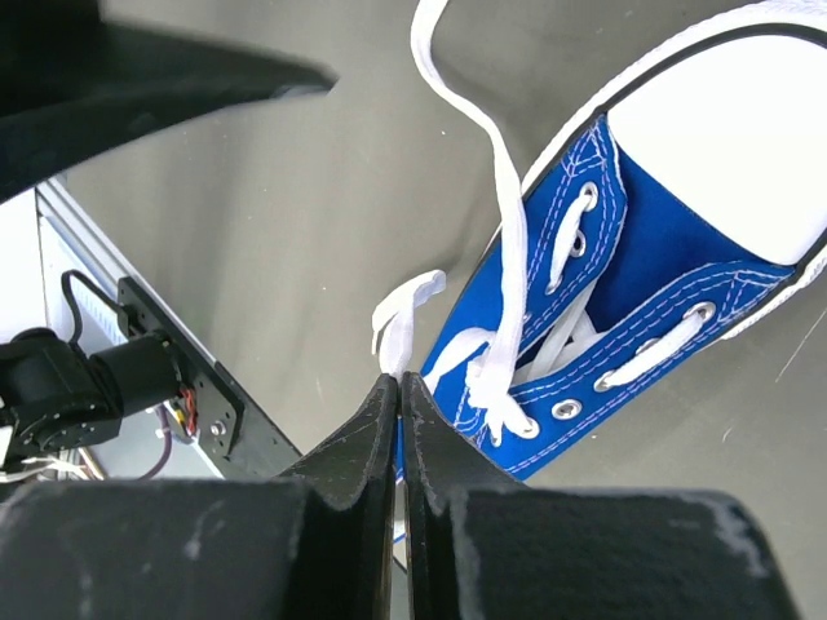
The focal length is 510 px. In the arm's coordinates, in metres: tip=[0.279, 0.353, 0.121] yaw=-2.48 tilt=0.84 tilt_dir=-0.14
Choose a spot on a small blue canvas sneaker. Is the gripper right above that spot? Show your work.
Small blue canvas sneaker: at (667, 220)
Going straight down, the gripper lands at: (547, 304)
Offset right in the picture: about 0.053 m
Offset up in the picture: about 0.046 m
Picture right, in the arm's axes = (cos(yaw), sin(yaw)) = (cos(-2.48), sin(-2.48)) = (-0.789, -0.614)
Picture up, in the arm's axes = (-sin(yaw), cos(yaw)) = (0.614, -0.789)
Move = offset right * picture right + offset up * picture up = 0.053 * (-0.789, -0.614) + 0.046 * (0.614, -0.789) = (-0.014, -0.069) m
Target = tip + move = (0.279, 0.353) + (-0.014, -0.069) = (0.265, 0.284) m
Length of the move = sqrt((-0.014)^2 + (-0.069)^2) = 0.070 m
Lined up (within 0.02 m)? 0.070 >= 0.02, so no
